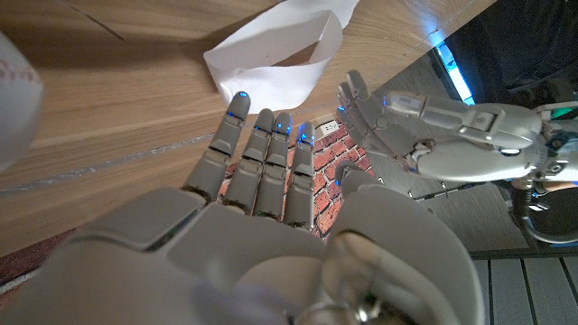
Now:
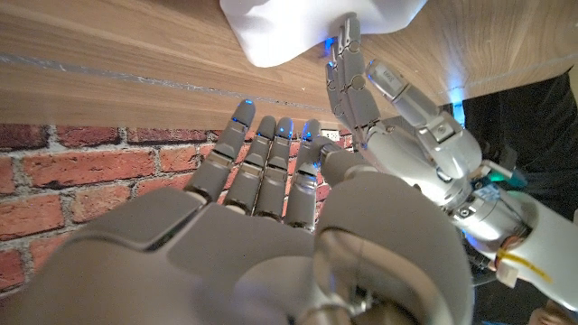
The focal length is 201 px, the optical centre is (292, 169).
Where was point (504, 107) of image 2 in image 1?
[488, 28]
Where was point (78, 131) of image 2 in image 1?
hidden
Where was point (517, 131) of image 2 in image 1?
[510, 44]
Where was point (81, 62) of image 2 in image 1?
[106, 158]
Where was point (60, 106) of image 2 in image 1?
[96, 202]
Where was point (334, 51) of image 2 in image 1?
moved
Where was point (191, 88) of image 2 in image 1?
[195, 140]
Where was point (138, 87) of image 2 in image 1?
[153, 158]
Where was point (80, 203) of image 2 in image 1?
hidden
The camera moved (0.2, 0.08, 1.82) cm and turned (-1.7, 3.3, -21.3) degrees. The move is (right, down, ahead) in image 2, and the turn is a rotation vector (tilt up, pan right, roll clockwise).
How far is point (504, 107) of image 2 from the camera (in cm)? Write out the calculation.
In image 1: (488, 28)
Lens distortion: small, but non-square pixels can throw off triangulation
Depth ≈ 125.6 cm
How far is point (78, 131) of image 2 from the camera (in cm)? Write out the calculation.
In image 1: hidden, so can't triangulate
Depth ≈ 39.6 cm
